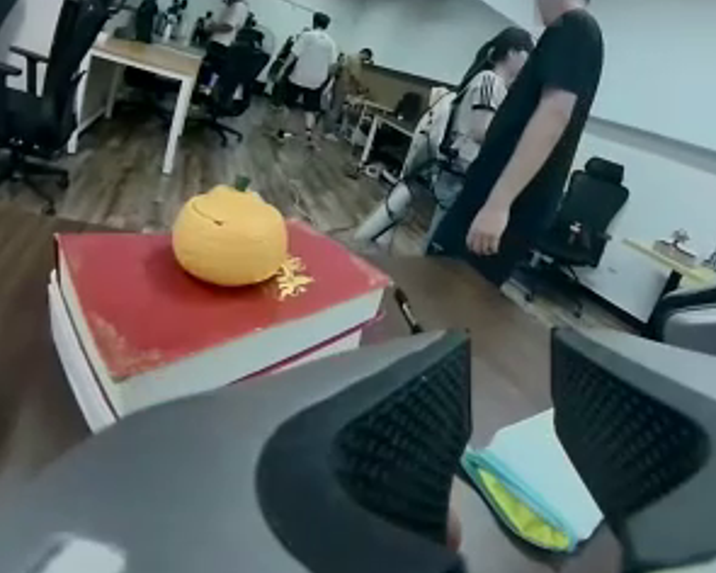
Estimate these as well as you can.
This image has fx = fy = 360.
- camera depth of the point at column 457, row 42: 3.74 m.
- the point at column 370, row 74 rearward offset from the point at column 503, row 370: 4.78 m.
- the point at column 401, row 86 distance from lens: 4.70 m.
